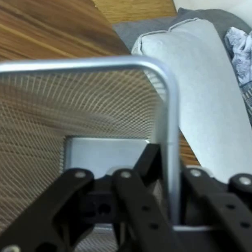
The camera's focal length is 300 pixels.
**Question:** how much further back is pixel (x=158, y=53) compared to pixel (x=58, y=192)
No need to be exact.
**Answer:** About 21 in.

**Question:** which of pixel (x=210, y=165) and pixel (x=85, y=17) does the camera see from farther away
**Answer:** Pixel (x=210, y=165).

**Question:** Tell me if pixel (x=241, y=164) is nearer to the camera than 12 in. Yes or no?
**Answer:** No.

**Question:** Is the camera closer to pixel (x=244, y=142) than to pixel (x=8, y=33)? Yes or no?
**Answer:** No.

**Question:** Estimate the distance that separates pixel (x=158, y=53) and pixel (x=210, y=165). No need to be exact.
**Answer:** About 11 in.

